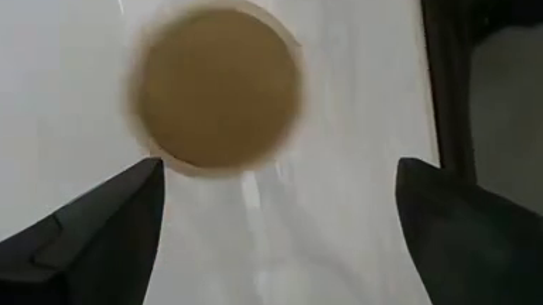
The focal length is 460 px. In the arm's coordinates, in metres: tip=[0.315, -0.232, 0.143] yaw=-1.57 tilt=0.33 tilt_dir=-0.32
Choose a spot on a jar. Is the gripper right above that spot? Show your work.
Jar: at (218, 89)
Spot straight below the gripper: (262, 156)
Gap right in the image ≈ -0.014 m
Gap up in the image ≈ 0.022 m
Image right, in the arm's axes = (cos(yaw), sin(yaw)) = (cos(-1.57), sin(-1.57)) = (0.001, -1.000)
Image up, in the arm's axes = (-sin(yaw), cos(yaw)) = (1.000, 0.001)
Move = gap right × image right + gap up × image up = -0.014 × (0.001, -1.000) + 0.022 × (1.000, 0.001) = (0.022, 0.014) m
Goal = tip + move = (0.315, -0.232) + (0.022, 0.014) = (0.337, -0.218) m
Length of the move = √(0.022² + 0.014²) = 0.026 m
Lined up (within 0.02 m)? 0.026 ≥ 0.02, so no
